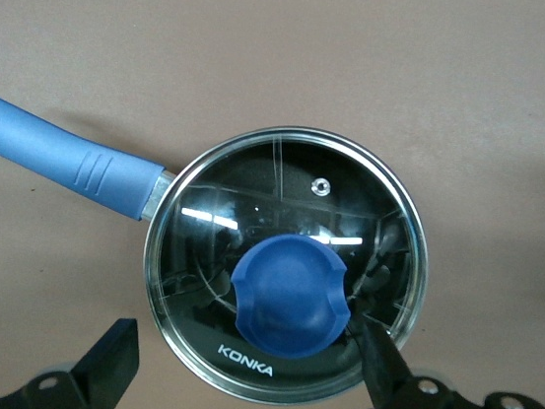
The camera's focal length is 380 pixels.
Input: i need the depth for point (241, 283)
A rough figure will do.
Output: 174 mm
Input: How far does the camera sit from point (97, 66)? A rough figure will do.
Output: 300 mm
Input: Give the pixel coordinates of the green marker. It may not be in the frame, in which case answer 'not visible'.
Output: not visible
Input: Locate a blue knob with one point. It may not be in the frame, in which case answer 'not visible'.
Output: (287, 294)
